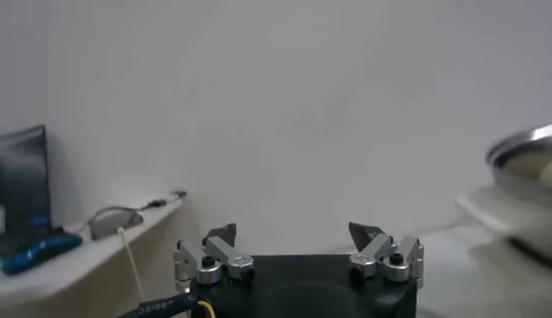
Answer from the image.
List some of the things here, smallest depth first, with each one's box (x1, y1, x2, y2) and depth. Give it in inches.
metal bowl: [486, 124, 552, 208], 9.3 in
black cable: [508, 237, 552, 269], 9.9 in
blue plastic object: [2, 233, 83, 276], 16.8 in
black cable: [75, 190, 187, 234], 24.1 in
black monitor: [0, 125, 51, 237], 27.0 in

